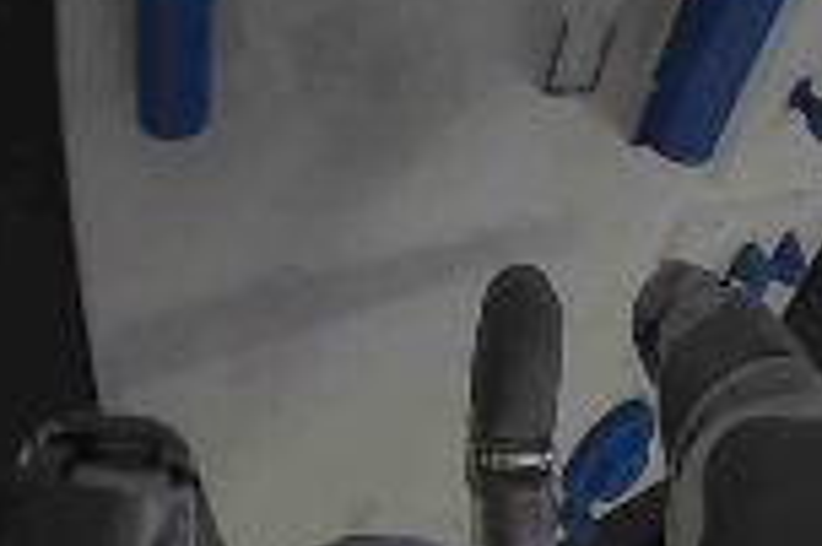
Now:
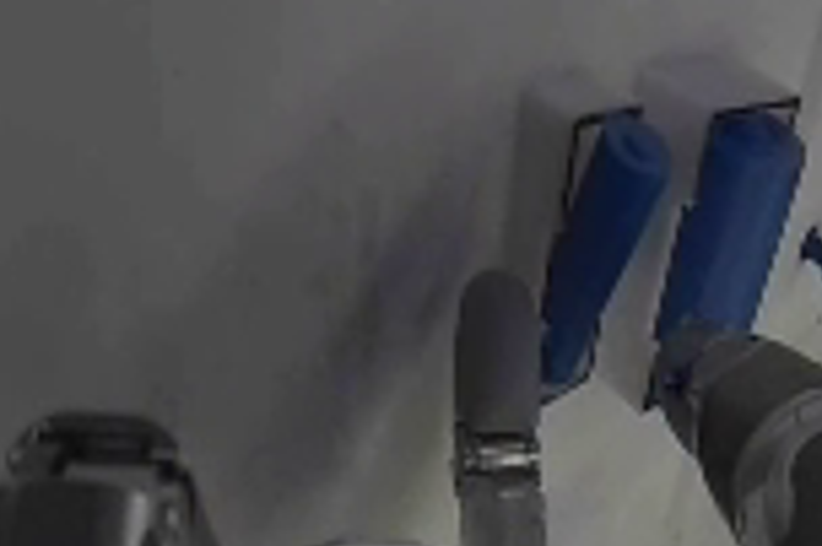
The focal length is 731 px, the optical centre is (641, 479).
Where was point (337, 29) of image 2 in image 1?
out of view
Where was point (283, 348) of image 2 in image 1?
out of view
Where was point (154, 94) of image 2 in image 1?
out of view
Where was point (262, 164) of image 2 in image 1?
out of view
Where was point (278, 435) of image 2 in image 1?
[341, 14]
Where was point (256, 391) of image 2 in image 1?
out of view
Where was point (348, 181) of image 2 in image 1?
out of view
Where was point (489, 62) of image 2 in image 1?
out of view
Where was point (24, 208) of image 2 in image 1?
out of view
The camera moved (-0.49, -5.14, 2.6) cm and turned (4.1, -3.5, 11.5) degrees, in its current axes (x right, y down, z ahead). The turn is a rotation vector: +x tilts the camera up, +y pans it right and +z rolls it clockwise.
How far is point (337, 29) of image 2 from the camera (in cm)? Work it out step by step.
In image 1: out of view, so can't triangulate
Estimated depth ≈ 9.7 cm
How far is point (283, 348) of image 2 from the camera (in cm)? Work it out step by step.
In image 1: out of view, so can't triangulate
Estimated depth ≈ 11.8 cm
